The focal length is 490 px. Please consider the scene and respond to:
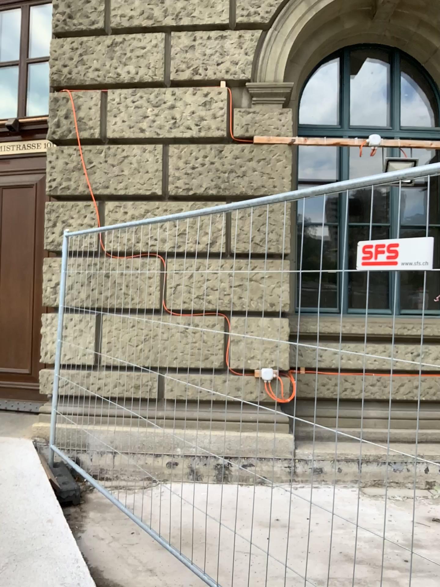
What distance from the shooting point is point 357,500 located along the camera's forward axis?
3.79 m

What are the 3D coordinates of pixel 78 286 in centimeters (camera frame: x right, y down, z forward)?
(-126, -5, 432)

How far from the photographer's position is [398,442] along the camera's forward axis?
168 inches

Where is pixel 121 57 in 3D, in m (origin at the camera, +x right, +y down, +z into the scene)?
(-0.90, -2.13, 4.46)

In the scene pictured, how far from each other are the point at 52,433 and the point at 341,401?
2.64m

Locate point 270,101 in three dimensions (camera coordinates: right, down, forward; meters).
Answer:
(0.44, -1.69, 4.33)

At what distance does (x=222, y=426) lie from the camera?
4.22 m

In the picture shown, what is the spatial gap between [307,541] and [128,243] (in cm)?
265

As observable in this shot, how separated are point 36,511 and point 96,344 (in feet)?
5.20

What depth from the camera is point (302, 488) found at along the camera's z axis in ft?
13.2

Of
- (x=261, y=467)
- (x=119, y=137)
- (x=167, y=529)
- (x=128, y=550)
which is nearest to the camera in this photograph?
(x=128, y=550)

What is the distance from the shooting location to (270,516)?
11.5ft

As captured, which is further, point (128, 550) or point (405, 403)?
point (405, 403)

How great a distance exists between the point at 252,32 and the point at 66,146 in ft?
6.42

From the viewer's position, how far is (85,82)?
177 inches

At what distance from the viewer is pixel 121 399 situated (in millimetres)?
4344

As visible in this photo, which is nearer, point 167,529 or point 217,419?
point 167,529

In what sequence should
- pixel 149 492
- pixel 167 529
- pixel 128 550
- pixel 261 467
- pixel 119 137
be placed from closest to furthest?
1. pixel 128 550
2. pixel 167 529
3. pixel 149 492
4. pixel 261 467
5. pixel 119 137

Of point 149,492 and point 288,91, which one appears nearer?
point 149,492

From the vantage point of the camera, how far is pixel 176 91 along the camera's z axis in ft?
14.4

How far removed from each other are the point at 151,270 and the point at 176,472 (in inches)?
67.5

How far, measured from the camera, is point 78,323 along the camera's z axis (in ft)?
14.4

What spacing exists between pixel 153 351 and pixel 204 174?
1612 millimetres
